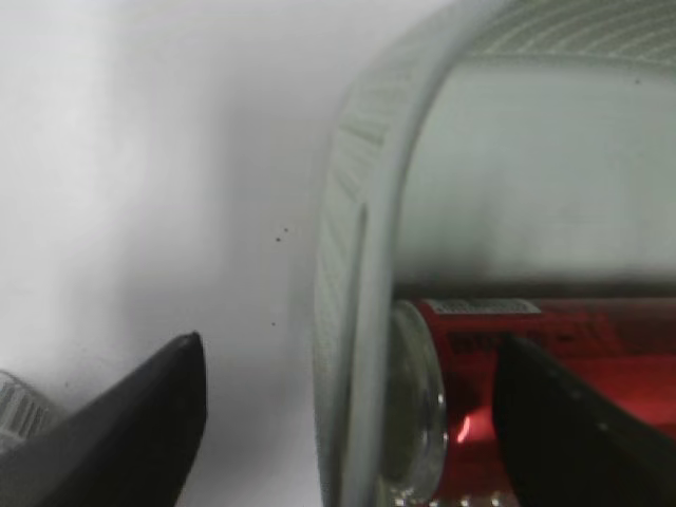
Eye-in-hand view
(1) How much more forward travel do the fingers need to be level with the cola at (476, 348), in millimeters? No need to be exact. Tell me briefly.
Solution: Around 9 mm forward.
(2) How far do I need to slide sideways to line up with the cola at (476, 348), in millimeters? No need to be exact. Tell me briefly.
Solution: 31 mm to the right to line up with the cola at (476, 348).
